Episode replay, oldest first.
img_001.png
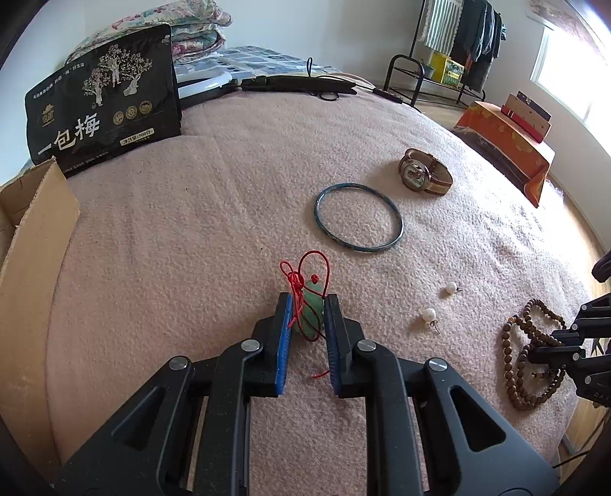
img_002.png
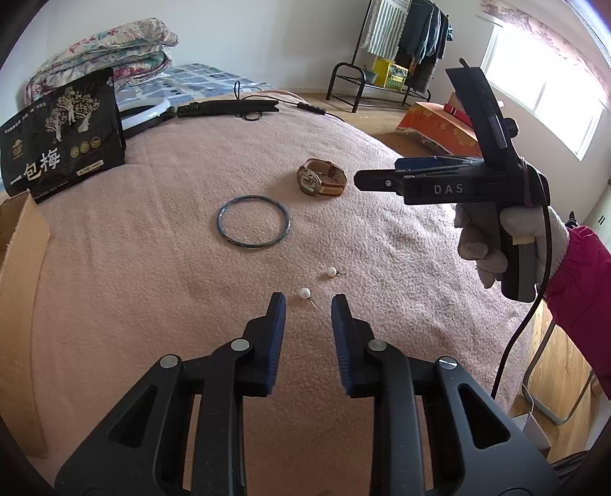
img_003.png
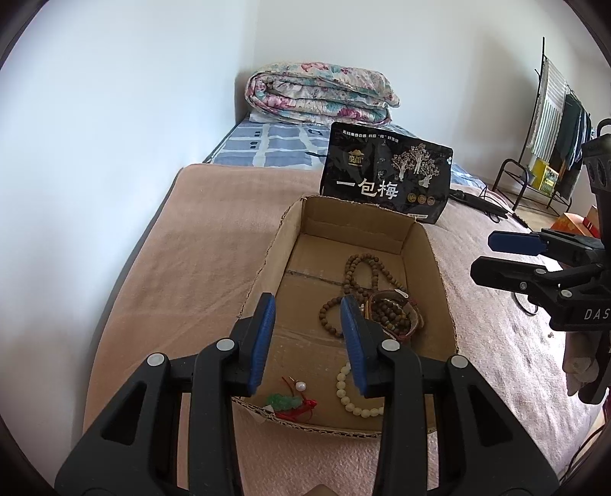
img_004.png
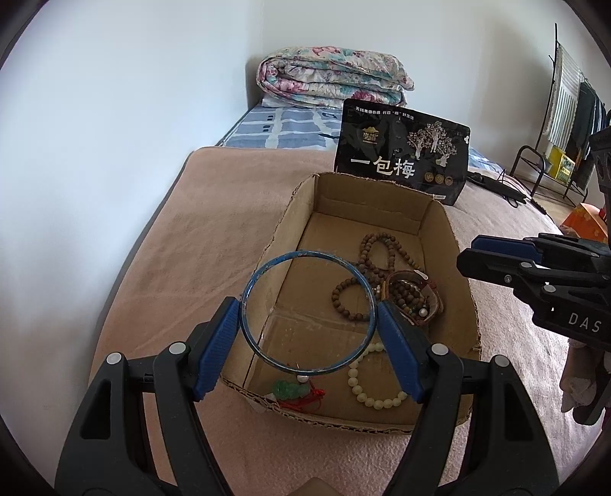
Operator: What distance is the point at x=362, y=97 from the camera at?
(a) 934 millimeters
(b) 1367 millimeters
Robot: (a) 934 millimeters
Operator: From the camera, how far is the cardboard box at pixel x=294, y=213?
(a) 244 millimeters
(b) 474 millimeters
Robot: (a) 244 millimeters
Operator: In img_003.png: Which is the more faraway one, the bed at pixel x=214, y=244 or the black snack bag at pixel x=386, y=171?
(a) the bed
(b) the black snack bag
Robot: (b) the black snack bag
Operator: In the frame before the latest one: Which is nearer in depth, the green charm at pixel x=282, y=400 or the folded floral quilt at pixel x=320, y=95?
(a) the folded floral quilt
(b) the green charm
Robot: (b) the green charm
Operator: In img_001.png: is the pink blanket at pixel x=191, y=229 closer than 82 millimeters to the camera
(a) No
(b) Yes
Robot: (a) No
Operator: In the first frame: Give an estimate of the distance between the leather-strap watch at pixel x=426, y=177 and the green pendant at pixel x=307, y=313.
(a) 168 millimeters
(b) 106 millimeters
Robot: (a) 168 millimeters
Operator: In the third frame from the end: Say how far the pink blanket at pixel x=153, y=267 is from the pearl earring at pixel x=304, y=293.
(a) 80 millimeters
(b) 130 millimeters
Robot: (b) 130 millimeters
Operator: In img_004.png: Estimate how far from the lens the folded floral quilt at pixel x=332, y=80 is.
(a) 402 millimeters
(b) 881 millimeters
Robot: (b) 881 millimeters
